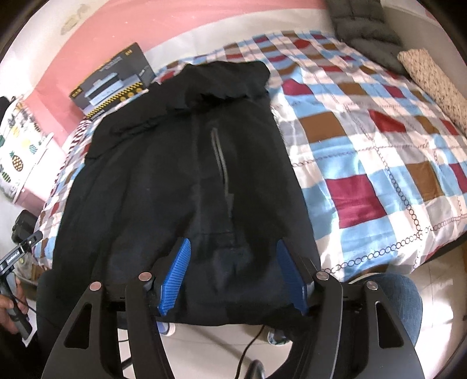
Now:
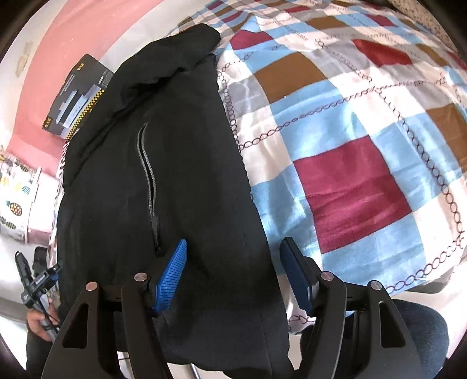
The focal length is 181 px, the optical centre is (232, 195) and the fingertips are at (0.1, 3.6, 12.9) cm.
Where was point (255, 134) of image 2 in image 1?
[300, 160]
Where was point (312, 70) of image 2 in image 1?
[338, 127]
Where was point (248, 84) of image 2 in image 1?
[294, 125]
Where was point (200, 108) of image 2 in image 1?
[270, 133]
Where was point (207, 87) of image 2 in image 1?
[271, 119]
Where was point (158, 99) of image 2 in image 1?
[223, 113]
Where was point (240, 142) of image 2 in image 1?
[291, 162]
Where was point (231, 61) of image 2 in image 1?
[283, 103]
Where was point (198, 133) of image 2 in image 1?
[269, 149]
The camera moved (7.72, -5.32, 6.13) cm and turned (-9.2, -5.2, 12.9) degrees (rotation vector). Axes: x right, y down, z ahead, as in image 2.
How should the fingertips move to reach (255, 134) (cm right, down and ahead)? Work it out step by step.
Match in image 1: (300, 160)
Lens distortion: too large to triangulate
Estimated depth ≈ 15.5 cm
Right of the camera ≈ 2.1 cm
Down from the camera ≈ -5.6 cm
From the fingertips = (right, down, depth) − fingertips = (2.1, -5.6, 15.5) − (0.1, 3.6, 12.9) = (2.0, -9.2, 2.6) cm
Is that point where the fingertips would close? no
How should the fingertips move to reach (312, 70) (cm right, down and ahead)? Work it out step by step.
Match in image 1: (338, 127)
Lens distortion: too large to triangulate
Estimated depth ≈ 14.7 cm
Right of the camera ≈ 8.7 cm
Down from the camera ≈ -13.6 cm
From the fingertips = (right, down, depth) − fingertips = (8.7, -13.6, 14.7) − (0.1, 3.6, 12.9) = (8.6, -17.2, 1.8) cm
Is that point where the fingertips would close? no
